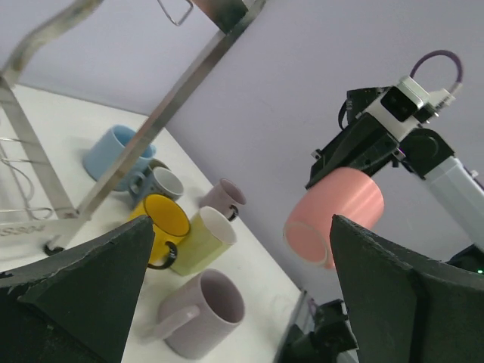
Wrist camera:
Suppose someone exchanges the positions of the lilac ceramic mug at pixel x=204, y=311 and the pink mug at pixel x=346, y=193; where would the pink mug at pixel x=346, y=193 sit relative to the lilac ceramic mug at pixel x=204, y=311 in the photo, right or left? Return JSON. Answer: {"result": "left"}
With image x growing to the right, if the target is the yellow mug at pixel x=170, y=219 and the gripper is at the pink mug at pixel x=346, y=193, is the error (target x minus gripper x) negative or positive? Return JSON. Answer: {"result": "negative"}
